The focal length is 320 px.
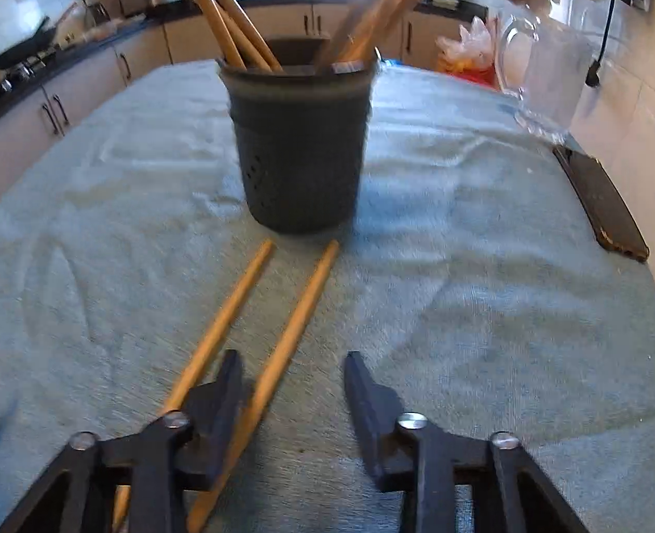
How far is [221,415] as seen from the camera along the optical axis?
8.3 cm

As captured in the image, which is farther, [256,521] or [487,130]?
[487,130]

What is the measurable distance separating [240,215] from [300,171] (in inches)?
2.50

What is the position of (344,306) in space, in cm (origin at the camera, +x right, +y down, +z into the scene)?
(0.9, 2.0, 16.1)

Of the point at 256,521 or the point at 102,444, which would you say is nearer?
the point at 102,444

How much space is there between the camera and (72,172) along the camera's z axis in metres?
0.242

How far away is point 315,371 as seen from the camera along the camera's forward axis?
0.139 meters

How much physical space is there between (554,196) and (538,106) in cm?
15.9

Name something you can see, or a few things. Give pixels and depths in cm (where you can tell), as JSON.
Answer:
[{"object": "dark grey utensil holder", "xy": [301, 146], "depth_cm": 14.2}, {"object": "glass pitcher", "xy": [549, 74]}, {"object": "dark phone", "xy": [601, 201]}]

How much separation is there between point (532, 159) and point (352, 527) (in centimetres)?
34.8

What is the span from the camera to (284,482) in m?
0.107

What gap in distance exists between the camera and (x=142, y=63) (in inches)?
40.40

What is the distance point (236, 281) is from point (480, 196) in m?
0.189

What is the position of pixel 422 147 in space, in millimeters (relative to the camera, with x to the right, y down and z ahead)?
(86, -105, 261)

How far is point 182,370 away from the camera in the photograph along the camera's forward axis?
0.441ft

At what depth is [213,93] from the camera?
0.340 m

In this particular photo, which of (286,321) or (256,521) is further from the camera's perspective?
(286,321)

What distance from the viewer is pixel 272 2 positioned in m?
0.984
